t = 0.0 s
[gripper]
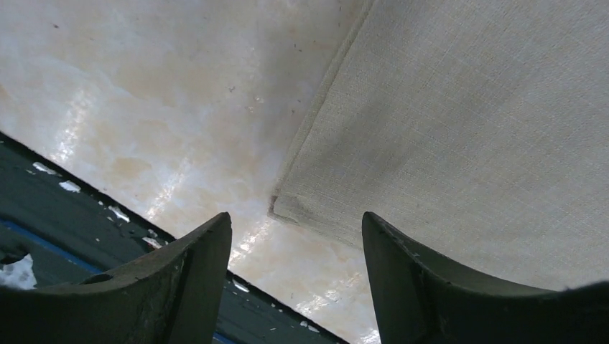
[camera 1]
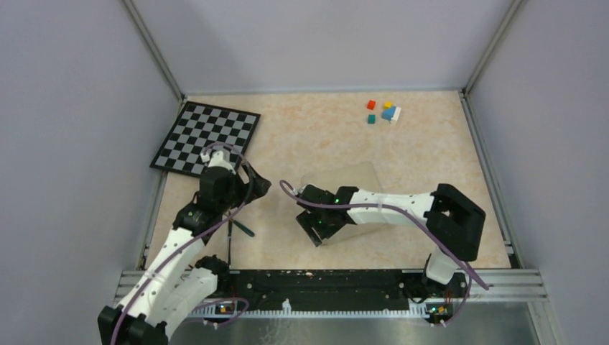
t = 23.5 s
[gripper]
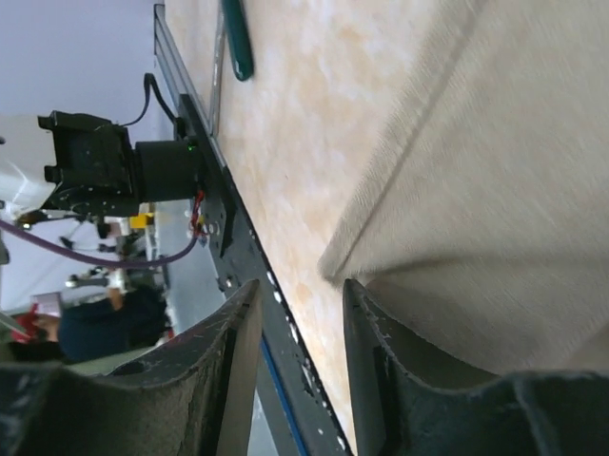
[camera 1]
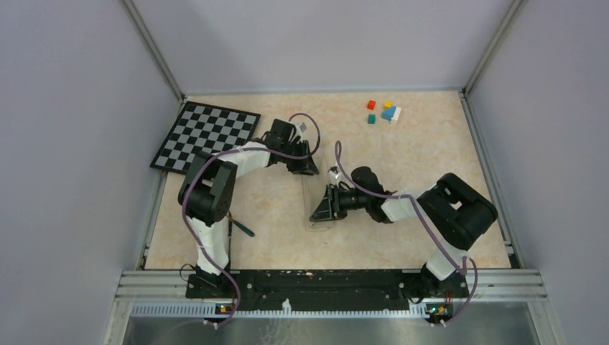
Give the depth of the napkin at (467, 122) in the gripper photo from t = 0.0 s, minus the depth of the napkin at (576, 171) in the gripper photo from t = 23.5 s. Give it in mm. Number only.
41
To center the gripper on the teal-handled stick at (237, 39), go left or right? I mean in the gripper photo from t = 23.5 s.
left
